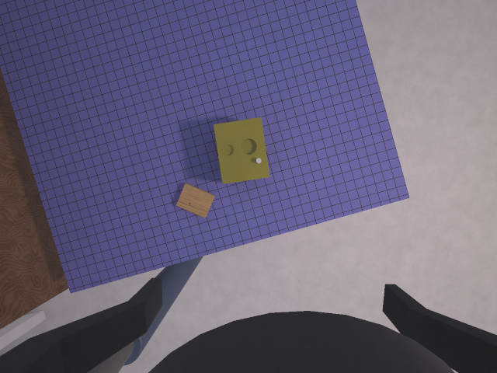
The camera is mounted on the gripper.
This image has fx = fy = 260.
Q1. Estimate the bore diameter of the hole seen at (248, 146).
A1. 3 centimetres

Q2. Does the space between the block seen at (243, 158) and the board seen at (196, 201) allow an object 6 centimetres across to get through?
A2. no

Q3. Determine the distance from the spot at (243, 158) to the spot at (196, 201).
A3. 14 centimetres

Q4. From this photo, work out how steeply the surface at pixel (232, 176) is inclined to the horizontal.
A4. 0 deg

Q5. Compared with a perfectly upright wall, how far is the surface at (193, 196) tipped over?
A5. 90 deg

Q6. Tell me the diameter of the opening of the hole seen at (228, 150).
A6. 2 centimetres

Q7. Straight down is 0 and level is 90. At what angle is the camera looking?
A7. 2 deg

